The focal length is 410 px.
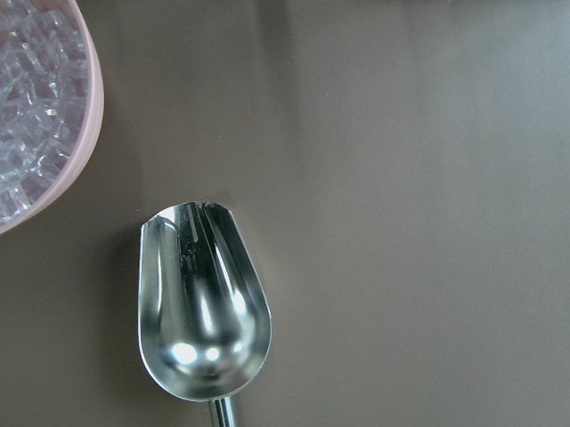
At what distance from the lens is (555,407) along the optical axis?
1.236 feet

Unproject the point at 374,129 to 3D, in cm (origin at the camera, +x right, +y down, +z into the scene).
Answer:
(7.5, -7.1, 35.1)

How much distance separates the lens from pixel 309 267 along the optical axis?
35.0 cm

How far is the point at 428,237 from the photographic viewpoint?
35.9 centimetres

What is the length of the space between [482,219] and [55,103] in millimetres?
345

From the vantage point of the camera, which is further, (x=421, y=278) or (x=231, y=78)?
(x=421, y=278)

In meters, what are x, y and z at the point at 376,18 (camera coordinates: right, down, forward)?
(0.076, -0.164, 0.348)

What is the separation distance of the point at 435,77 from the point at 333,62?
0.296ft

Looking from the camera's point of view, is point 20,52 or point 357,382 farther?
point 357,382

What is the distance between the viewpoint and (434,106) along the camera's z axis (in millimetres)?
355

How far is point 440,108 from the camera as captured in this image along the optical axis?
0.356 m

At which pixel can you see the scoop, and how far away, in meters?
[203,311], 0.318 meters

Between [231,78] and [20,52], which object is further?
[231,78]

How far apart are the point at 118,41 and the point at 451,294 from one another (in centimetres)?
35.0

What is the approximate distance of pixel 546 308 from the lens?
1.221 ft

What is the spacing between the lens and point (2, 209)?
0.252 m

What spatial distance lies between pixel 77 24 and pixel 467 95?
0.304 meters

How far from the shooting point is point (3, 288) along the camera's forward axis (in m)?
0.326
